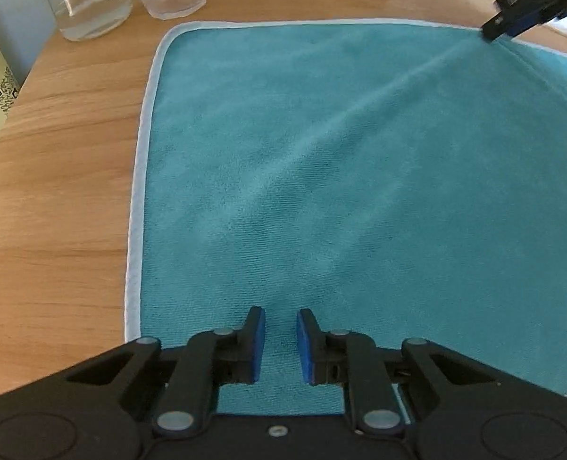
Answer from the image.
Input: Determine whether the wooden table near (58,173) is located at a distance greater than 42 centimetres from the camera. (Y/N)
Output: N
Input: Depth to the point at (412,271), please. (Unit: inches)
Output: 7.2 inches
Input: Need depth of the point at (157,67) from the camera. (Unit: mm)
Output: 240 millimetres
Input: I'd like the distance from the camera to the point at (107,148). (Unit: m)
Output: 0.217 metres
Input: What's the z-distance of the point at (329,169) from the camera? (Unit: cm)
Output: 20.7 centimetres
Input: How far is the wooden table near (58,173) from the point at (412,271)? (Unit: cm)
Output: 23.7 centimetres
